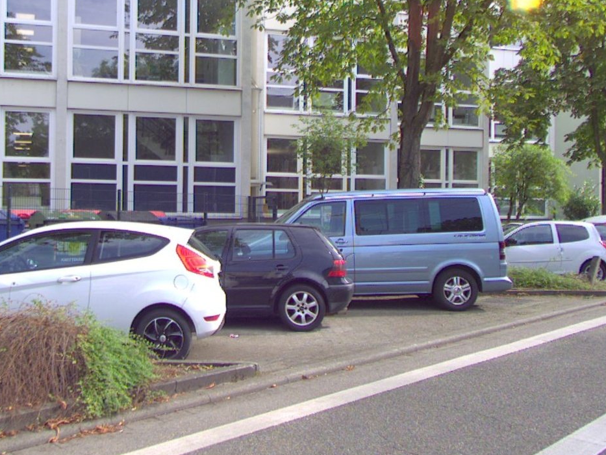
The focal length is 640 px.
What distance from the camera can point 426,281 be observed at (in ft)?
36.8

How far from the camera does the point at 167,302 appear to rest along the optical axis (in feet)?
21.9

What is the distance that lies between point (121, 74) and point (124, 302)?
12748 mm

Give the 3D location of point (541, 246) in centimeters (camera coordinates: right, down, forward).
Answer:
(537, 41, 1642)

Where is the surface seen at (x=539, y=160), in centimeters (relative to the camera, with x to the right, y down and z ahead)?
(1021, -287, 3129)

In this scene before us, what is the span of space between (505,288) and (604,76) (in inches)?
416

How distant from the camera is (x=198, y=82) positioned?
1859 cm

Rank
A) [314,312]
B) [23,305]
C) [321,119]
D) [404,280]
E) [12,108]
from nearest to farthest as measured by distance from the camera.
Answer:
[23,305], [314,312], [404,280], [12,108], [321,119]

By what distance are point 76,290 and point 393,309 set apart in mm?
5902

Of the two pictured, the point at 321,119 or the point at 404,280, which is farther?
the point at 321,119

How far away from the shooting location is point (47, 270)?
631cm

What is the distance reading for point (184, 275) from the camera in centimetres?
654

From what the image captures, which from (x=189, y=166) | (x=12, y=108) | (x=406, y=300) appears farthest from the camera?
(x=189, y=166)

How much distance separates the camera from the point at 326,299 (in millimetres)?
8846

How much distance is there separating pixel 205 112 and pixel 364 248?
9287 mm

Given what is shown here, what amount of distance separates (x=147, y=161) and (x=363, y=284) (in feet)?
30.2

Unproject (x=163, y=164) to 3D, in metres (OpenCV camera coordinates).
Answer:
(-4.05, -1.77, 18.35)

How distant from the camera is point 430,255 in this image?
36.7 ft

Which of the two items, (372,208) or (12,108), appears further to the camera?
(12,108)

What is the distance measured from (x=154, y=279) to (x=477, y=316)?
5566mm

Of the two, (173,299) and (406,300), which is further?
(406,300)

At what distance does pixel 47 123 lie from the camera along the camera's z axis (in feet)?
61.4

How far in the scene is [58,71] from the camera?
664 inches
